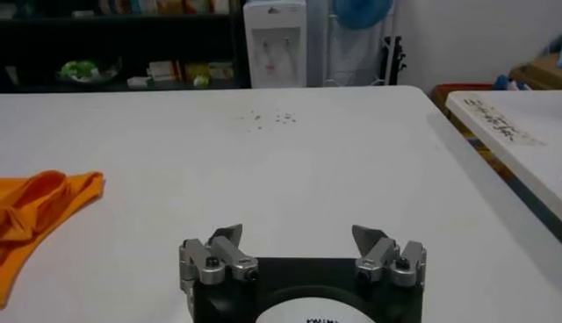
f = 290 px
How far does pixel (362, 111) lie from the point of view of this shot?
0.546 m
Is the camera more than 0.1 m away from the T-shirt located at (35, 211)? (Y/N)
Y
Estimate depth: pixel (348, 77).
1.842 m
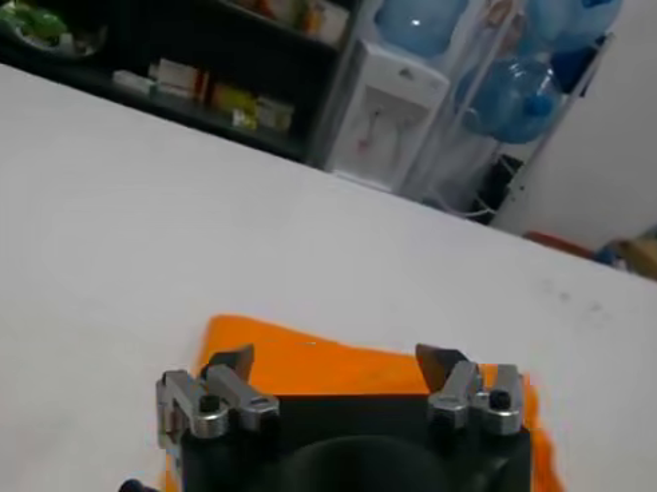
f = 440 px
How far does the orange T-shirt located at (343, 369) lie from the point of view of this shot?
0.346 m
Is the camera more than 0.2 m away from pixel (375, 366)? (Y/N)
Y
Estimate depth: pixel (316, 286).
0.429 m
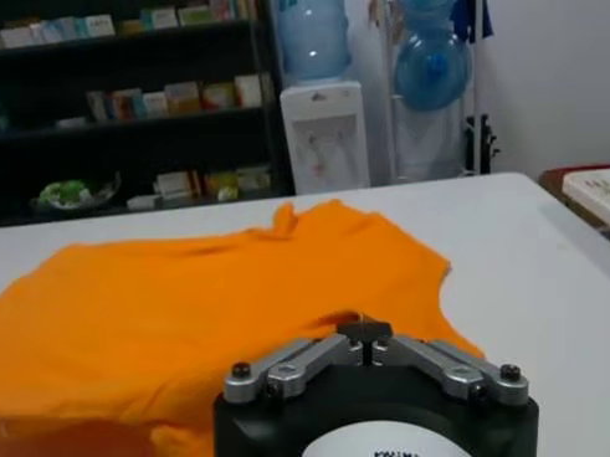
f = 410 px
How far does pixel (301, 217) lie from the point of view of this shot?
0.622 m
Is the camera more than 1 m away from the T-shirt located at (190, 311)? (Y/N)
N
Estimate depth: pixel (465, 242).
0.483 m
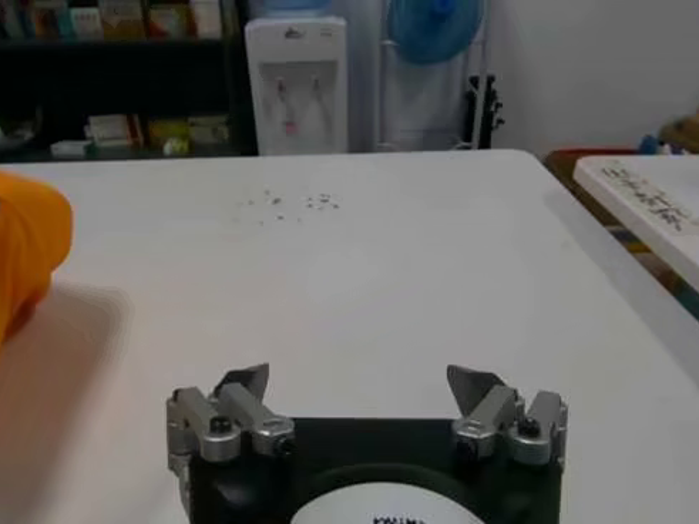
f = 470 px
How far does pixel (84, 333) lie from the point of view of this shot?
0.352 m
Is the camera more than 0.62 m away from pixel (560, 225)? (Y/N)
N
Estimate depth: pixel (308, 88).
1.447 m
